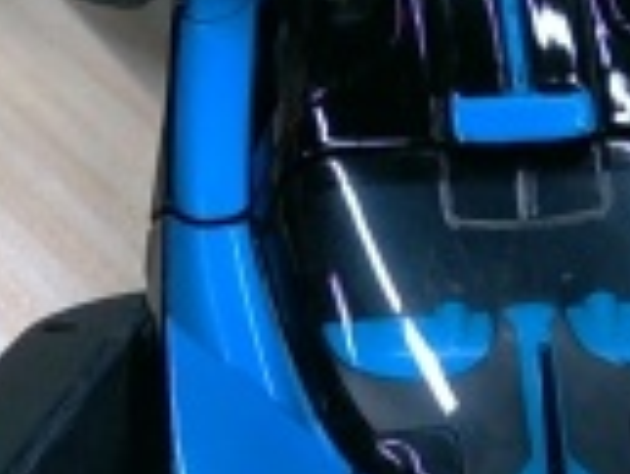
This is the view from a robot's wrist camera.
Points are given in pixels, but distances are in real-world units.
distance from the spot at (70, 2) to the spot at (554, 36)?

7.2 cm

What's the spatial distance between the spot at (402, 280) and the spot at (544, 227)?

1.3 cm

How long would a straight line from the spot at (368, 261) to the spot at (349, 85) be?

1.6 cm

Guess how far the spot at (417, 300) is from the lens.

8.6 cm

